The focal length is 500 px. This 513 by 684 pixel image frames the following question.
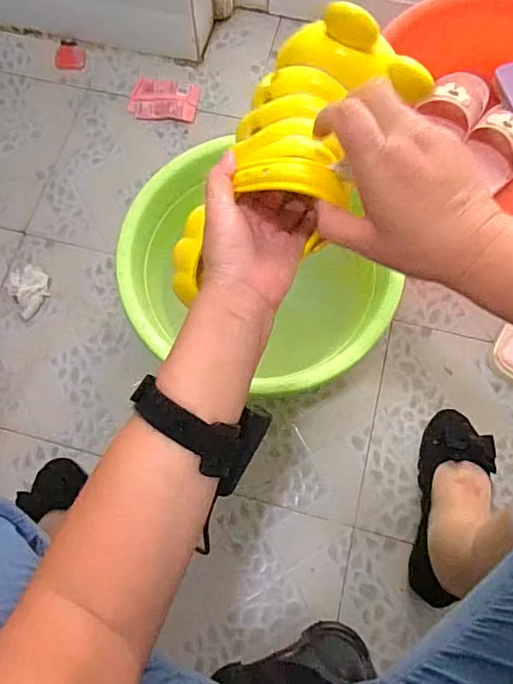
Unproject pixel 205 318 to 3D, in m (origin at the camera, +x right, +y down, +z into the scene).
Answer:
(-0.035, -0.016, 0.345)

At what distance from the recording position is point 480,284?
293 mm

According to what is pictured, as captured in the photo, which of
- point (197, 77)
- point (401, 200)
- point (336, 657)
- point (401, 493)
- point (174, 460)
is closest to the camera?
point (401, 200)

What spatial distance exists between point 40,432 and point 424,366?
22.05 inches

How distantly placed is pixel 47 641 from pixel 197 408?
0.147 metres

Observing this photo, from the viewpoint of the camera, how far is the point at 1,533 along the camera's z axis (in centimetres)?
31.7

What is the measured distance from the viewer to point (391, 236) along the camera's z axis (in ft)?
1.001

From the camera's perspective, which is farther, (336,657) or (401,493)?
(401,493)

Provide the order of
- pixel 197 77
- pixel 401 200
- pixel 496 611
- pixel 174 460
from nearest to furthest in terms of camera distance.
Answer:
pixel 401 200 → pixel 174 460 → pixel 496 611 → pixel 197 77

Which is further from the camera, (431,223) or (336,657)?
(336,657)

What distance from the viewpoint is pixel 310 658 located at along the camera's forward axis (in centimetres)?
57.9

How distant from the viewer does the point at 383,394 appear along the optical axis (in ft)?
2.402

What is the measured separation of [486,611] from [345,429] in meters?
0.359

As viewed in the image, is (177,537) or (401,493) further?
(401,493)

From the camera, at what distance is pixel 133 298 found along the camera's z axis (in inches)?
24.32

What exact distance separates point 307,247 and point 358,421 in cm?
37.7

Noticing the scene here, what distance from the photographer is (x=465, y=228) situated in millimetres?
291

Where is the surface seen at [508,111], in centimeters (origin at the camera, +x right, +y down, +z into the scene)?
(38.7, -35.5, 77.8)

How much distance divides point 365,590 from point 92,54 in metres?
0.975

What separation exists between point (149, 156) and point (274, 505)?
0.592 m

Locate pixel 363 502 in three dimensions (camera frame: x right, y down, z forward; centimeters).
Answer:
(14.5, 21.6, 69.4)

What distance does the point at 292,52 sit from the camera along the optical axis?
39.3 centimetres

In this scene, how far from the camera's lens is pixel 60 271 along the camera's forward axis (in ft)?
2.546
